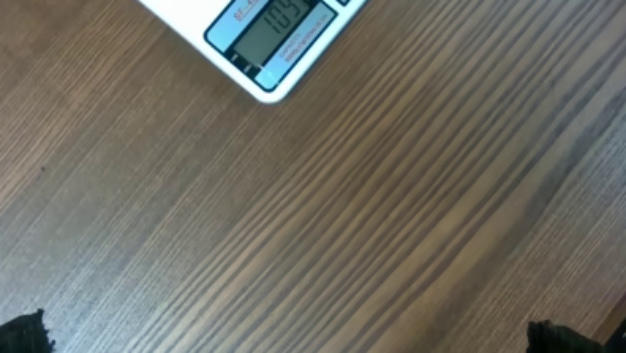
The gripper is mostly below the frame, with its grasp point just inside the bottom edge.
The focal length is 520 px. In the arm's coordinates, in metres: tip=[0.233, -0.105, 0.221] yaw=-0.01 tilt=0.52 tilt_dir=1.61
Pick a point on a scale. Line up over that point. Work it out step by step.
Scale: pixel (266, 21)
Where the gripper would land: (308, 242)
Gap right in the picture ≈ -0.027 m
Gap up in the picture ≈ 0.137 m
Picture right, in the arm's axes = (cos(yaw), sin(yaw)) = (cos(-0.01), sin(-0.01)) = (1.000, -0.010)
Picture up, in the arm's axes = (-sin(yaw), cos(yaw)) = (0.010, 1.000)
Move = gap right × picture right + gap up × picture up = -0.027 × (1.000, -0.010) + 0.137 × (0.010, 1.000) = (-0.026, 0.137) m
Target = tip + move = (0.233, -0.105) + (-0.026, 0.137) = (0.207, 0.032) m
Length of the move = √((-0.026)² + 0.137²) = 0.139 m
Lined up already (within 0.02 m)? 0.139 ≥ 0.02, so no
